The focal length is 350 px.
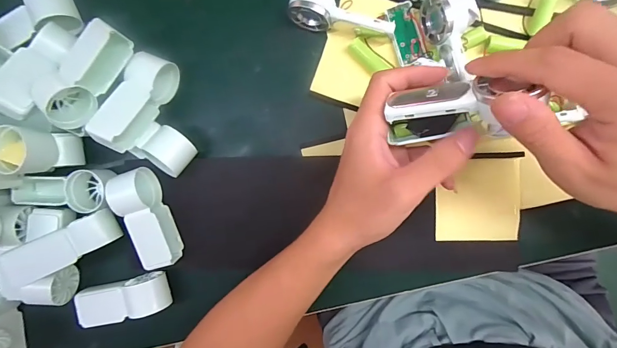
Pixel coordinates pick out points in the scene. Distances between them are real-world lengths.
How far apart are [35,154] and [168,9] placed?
177 millimetres

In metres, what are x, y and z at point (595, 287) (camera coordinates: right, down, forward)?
(0.369, 0.146, 0.449)

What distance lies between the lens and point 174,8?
1.078ft

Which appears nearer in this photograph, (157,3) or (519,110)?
(519,110)

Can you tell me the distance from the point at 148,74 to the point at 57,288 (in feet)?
0.734

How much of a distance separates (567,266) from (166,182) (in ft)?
1.653

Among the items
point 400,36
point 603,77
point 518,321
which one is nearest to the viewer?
point 603,77

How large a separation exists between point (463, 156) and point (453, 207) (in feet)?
0.373

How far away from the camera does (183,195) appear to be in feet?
1.128

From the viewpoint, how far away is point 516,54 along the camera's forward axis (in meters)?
0.198

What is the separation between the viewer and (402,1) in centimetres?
31.2

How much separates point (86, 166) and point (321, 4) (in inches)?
10.84

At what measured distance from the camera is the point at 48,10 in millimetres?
312

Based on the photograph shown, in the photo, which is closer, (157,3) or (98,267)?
(157,3)

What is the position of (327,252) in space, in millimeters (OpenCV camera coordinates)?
(14, 58, 254)

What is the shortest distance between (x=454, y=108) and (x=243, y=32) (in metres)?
0.214

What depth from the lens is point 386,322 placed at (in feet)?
1.404

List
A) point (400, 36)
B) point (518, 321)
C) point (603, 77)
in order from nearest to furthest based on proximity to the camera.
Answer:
point (603, 77)
point (400, 36)
point (518, 321)

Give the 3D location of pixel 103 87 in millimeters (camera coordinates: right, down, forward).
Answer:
(-180, -76, 300)

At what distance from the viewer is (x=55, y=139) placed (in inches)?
12.48

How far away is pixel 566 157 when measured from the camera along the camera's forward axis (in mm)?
191

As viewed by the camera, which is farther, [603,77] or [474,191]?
[474,191]

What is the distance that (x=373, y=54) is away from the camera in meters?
0.316
